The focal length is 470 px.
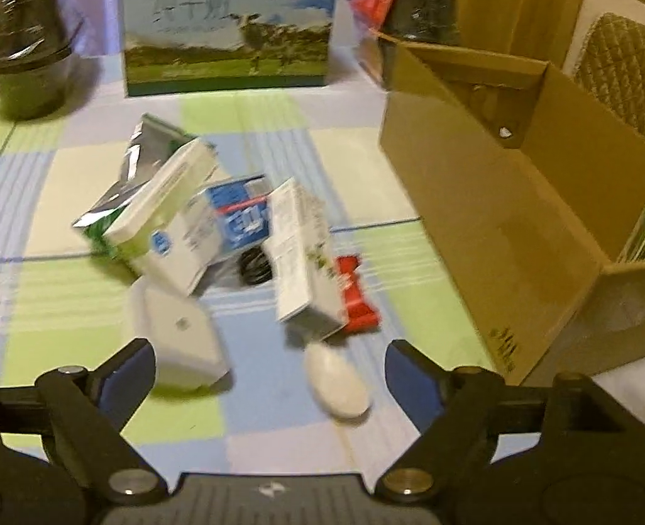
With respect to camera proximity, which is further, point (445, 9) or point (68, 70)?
point (445, 9)

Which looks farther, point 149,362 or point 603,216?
point 603,216

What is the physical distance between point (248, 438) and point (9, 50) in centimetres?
46.9

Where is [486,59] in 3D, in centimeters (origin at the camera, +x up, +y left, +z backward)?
(22.2, -18.9, -47.0)

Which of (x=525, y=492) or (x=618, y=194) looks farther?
(x=618, y=194)

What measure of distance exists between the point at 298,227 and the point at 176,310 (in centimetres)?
10.5

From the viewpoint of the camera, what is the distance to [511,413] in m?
0.090

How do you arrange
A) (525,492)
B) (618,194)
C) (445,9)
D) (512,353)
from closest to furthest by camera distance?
(525,492)
(512,353)
(618,194)
(445,9)

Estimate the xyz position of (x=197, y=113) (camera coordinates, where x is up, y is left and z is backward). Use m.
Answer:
(0.179, 0.148, -0.531)

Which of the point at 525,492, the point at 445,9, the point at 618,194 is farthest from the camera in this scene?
the point at 445,9

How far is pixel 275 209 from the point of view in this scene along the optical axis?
36.1 cm

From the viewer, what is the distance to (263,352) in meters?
0.316

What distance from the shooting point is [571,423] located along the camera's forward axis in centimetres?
8.4

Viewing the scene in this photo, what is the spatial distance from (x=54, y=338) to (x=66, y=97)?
37.7 centimetres

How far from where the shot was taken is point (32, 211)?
37.2 cm

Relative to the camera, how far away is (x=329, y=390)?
11.46 inches

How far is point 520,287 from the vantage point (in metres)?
0.295

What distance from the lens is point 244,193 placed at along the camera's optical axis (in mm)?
352

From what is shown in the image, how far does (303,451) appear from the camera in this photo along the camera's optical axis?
0.267m

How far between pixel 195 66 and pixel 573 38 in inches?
35.44

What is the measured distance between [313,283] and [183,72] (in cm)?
39.0

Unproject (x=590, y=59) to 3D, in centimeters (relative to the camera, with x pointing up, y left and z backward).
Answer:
(41.9, -59.1, -82.5)

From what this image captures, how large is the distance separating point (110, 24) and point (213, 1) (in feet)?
3.397
